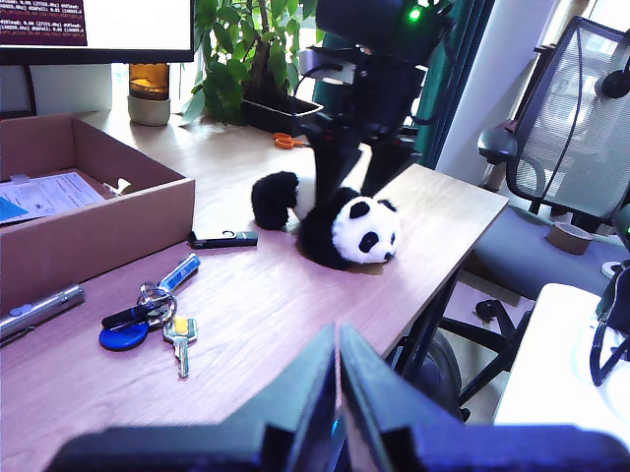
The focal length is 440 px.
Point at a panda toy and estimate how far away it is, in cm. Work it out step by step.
Position in the image: (355, 230)
Opposite edges: (252, 205), (398, 242)
Size in the image = sqrt((398 - 252)**2 + (242 - 205)**2) = 151 px
Physical size ~ 16.9 cm
Depth = focal length * physical size / size in the image = 440 * 16.9 / 151 = 49.2 cm
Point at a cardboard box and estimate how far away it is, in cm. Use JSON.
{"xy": [51, 253], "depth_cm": 33.3}
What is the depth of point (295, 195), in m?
0.500
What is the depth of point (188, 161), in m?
0.625
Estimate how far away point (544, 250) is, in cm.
124.6
